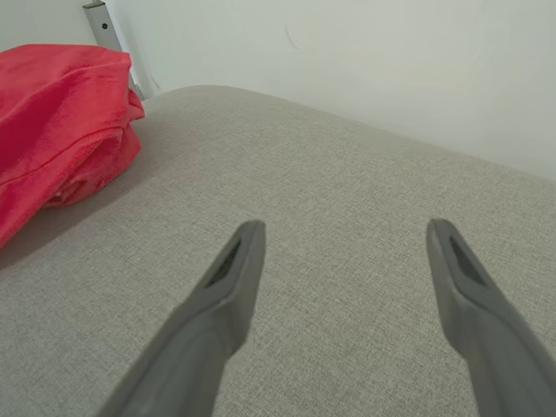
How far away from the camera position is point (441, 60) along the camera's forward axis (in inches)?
18.48

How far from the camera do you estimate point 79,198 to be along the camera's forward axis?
35.3 centimetres

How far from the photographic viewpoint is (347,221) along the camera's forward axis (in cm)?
28.9

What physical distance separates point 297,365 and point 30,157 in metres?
0.243

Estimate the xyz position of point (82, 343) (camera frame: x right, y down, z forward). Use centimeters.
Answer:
(-10.8, 7.6, 25.5)

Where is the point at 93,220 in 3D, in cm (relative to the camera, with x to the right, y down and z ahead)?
(-13.7, 0.8, 33.8)

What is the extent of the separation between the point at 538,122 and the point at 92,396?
47.9 cm

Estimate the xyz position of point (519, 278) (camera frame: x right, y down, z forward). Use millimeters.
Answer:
(146, 43, 228)

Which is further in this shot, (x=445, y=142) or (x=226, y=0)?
(x=226, y=0)

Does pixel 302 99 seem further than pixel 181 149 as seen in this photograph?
Yes

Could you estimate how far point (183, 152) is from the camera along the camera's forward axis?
1.309 feet

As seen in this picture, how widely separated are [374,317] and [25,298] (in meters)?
0.223

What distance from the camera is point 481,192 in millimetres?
299

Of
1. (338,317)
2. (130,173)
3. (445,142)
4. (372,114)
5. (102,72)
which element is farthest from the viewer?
(372,114)

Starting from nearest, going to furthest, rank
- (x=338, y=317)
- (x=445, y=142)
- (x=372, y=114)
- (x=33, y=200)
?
(x=338, y=317) → (x=33, y=200) → (x=445, y=142) → (x=372, y=114)

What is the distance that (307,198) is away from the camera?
1.036ft

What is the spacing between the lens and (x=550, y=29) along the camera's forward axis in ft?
1.202

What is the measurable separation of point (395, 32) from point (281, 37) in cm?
20.8

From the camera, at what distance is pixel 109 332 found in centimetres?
25.6

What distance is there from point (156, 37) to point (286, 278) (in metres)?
0.784

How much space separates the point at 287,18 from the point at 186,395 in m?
0.626

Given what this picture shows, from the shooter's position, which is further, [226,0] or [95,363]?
[226,0]

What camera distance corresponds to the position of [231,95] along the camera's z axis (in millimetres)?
530
